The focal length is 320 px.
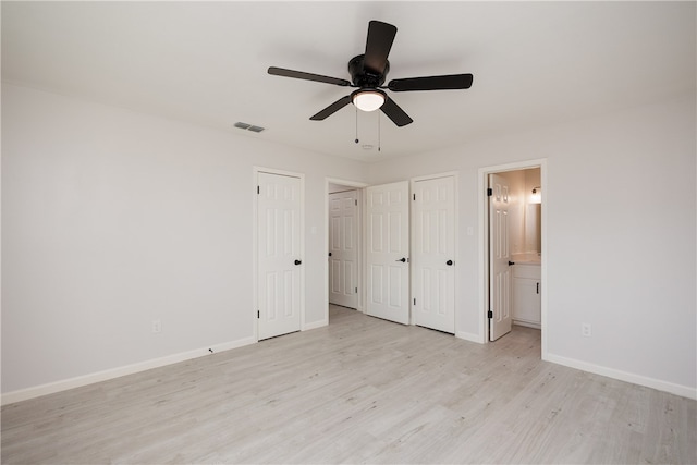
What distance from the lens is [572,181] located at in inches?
128

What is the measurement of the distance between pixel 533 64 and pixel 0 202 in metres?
4.10

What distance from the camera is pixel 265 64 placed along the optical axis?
7.37ft

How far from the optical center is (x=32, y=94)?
2.61 m

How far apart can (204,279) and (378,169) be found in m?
3.08

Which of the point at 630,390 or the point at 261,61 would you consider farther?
the point at 630,390

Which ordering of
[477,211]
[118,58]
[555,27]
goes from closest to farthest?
1. [555,27]
2. [118,58]
3. [477,211]

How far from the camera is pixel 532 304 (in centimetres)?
448

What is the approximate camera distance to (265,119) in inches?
129

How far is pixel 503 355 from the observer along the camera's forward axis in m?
3.52

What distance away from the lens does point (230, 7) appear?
1.70 m

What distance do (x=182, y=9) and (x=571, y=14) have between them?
209cm

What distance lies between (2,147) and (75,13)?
1.51 meters

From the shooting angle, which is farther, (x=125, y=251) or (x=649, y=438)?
(x=125, y=251)

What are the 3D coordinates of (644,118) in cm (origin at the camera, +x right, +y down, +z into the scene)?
(265, -103, 288)

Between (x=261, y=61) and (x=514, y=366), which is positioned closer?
(x=261, y=61)

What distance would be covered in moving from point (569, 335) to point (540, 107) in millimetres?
2292

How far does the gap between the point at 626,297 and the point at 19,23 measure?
4921mm

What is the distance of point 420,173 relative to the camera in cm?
457

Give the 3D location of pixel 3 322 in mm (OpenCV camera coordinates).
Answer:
(-2684, 704, 2494)

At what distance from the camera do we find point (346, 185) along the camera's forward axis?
5141 millimetres

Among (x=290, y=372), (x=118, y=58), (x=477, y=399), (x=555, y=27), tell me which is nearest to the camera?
(x=555, y=27)

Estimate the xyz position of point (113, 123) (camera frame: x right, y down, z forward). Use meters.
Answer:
(-2.18, -1.01, 2.97)
